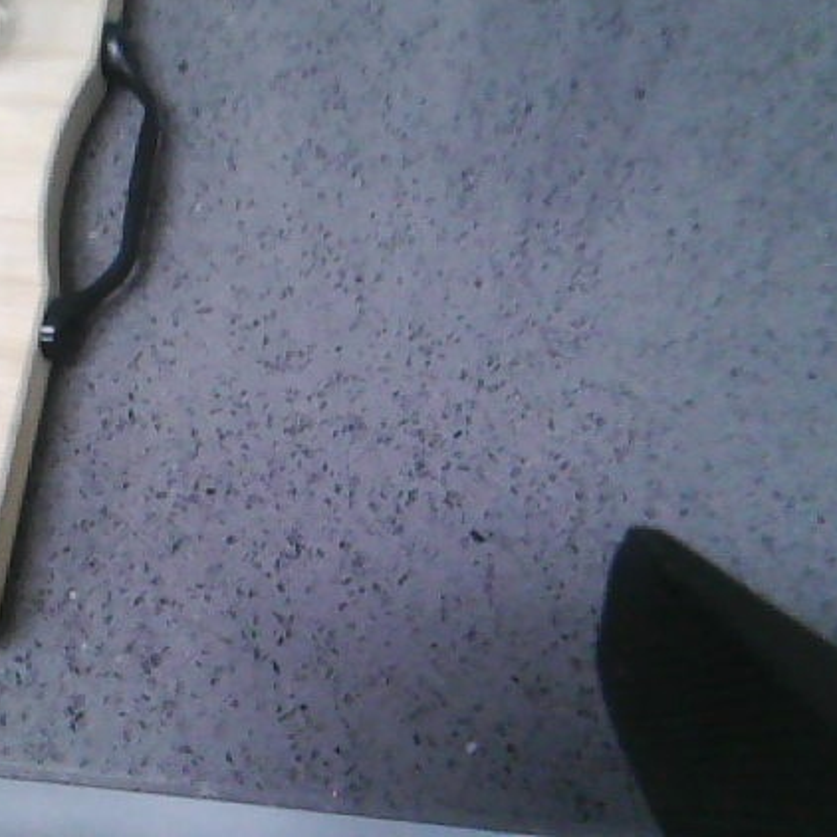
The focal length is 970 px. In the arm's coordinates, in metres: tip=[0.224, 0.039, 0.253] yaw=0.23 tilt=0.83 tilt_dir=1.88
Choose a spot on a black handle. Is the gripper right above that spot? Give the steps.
Black handle: pixel (68, 316)
Spot straight below the gripper: (354, 719)
Error right in the picture ≈ -0.073 m
Error up in the picture ≈ 0.108 m
Picture right, in the arm's axes = (cos(yaw), sin(yaw)) = (cos(0.23), sin(0.23)) = (0.974, 0.228)
Picture up, in the arm's axes = (-sin(yaw), cos(yaw)) = (-0.228, 0.974)
Move = error right · picture right + error up · picture up = -0.073 · (0.974, 0.228) + 0.108 · (-0.228, 0.974) = (-0.096, 0.089) m
Target = tip + move = (0.224, 0.039) + (-0.096, 0.089) = (0.128, 0.128) m
Length of the move = √((-0.096)² + 0.089²) = 0.131 m
Lined up (within 0.02 m)? 0.131 ≥ 0.02, so no
